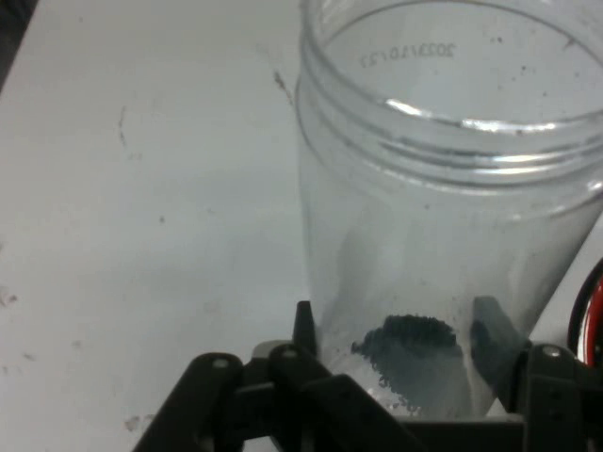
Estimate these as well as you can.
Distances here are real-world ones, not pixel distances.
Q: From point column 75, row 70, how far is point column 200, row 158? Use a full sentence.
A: distance from point column 75, row 70 to point column 200, row 158 is roughly 14.7 centimetres
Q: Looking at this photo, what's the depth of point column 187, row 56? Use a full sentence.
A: The range from the camera to point column 187, row 56 is 44.0 centimetres.
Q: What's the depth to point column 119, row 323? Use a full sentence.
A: The distance between the camera and point column 119, row 323 comes out to 31.3 centimetres.
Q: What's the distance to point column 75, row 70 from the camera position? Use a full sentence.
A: The distance from the camera to point column 75, row 70 is 44.4 centimetres.
